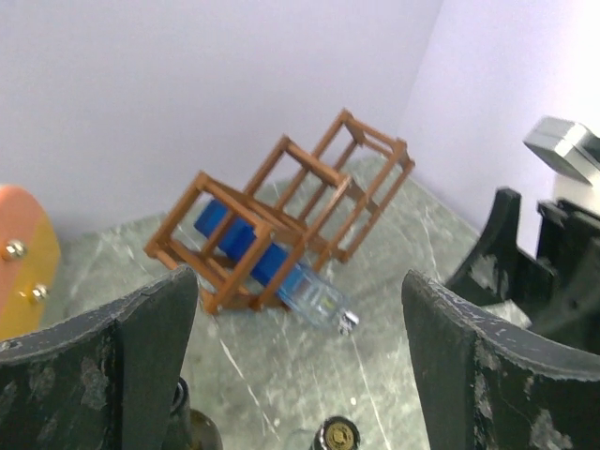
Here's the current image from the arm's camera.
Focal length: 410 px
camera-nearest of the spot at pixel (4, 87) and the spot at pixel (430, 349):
spot at pixel (430, 349)
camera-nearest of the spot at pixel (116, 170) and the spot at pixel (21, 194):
spot at pixel (21, 194)
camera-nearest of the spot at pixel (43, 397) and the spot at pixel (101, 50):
spot at pixel (43, 397)
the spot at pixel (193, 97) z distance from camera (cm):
68.0
